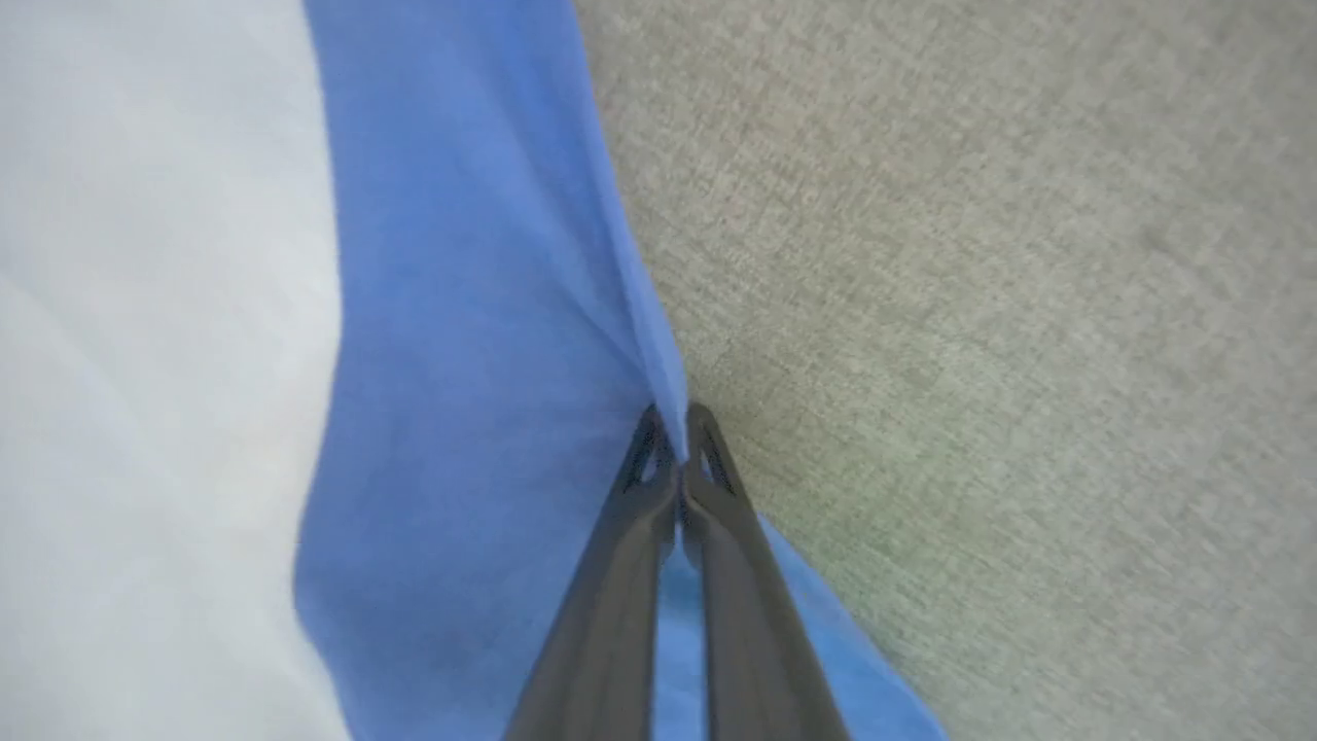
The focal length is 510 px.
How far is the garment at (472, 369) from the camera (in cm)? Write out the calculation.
Actual size ~ 6.4 cm
Opposite edges: (336, 367), (682, 374)
Apparent size = sqrt((682 - 336)**2 + (374 - 367)**2) = 346 px
Distance from the camera = focal length * actual size / apparent size = 510 * 6.4 / 346 = 9.4 cm
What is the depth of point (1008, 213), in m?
0.082
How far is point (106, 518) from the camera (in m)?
0.099
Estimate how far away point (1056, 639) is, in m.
0.097
